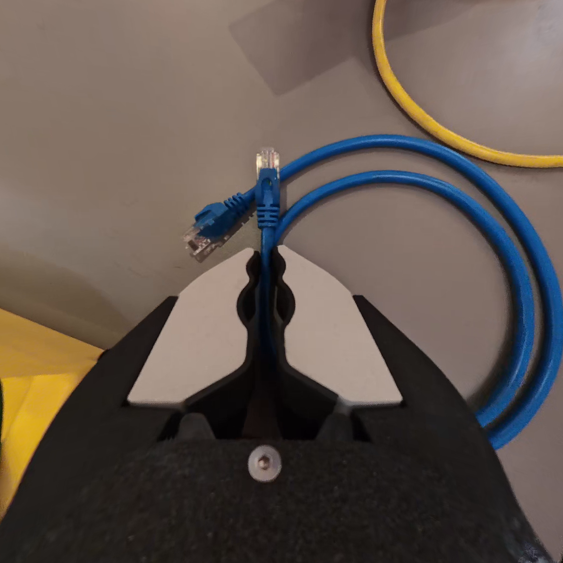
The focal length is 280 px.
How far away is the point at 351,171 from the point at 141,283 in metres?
0.130

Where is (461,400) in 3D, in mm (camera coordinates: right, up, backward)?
(41, -27, -66)

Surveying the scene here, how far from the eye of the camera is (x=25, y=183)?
0.155 metres

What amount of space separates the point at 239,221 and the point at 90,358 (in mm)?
94

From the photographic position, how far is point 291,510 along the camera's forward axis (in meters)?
0.045

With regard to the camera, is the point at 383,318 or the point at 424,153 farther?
the point at 424,153

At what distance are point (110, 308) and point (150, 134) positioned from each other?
104 mm

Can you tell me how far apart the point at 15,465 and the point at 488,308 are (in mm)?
199

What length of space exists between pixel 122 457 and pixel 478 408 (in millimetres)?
148

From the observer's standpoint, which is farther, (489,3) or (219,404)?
(489,3)

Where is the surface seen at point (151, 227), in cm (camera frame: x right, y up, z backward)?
(-7.3, 3.1, -15.0)

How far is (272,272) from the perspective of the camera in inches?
5.39

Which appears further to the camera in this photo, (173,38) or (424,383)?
(173,38)

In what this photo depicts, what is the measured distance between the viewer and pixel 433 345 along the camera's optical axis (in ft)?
0.454

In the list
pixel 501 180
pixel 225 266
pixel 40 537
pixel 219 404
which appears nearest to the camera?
pixel 40 537

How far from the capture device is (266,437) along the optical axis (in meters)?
0.133

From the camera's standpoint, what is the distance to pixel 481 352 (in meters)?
0.137

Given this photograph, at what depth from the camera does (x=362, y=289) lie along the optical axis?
0.468 feet

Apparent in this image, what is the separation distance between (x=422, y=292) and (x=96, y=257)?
0.571 feet

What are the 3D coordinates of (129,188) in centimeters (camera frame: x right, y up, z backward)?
(-8.8, 5.4, -15.3)

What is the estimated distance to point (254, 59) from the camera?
16.4cm

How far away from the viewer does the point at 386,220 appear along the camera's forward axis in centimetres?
14.8

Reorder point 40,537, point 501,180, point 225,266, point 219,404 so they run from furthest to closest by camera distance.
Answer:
point 501,180 > point 225,266 > point 219,404 > point 40,537
